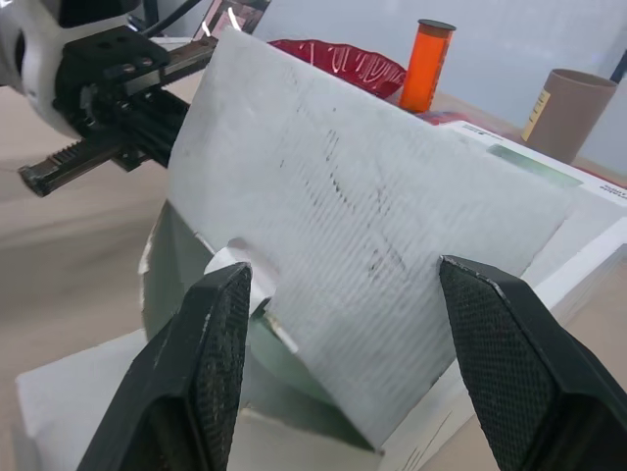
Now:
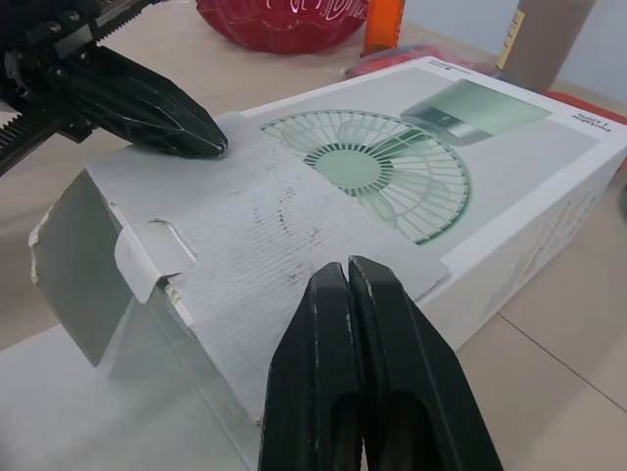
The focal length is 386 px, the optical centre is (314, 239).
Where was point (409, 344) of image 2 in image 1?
on the gripper
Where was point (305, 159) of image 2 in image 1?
moved
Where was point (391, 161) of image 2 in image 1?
moved
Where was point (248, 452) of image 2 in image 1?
out of view
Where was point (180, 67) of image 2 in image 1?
hidden
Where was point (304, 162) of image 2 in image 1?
moved
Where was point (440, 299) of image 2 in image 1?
hidden
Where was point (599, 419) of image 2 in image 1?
out of view
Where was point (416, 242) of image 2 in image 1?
moved
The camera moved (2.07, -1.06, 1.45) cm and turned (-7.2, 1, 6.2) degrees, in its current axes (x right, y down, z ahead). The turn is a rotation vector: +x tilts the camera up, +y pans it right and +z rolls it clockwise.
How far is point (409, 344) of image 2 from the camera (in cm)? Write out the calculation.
Match in image 1: it moves with the camera, so can't triangulate
Depth ≈ 6.5 cm
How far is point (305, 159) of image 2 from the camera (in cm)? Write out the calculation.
Match in image 1: it moved, so can't triangulate
Depth ≈ 18.3 cm
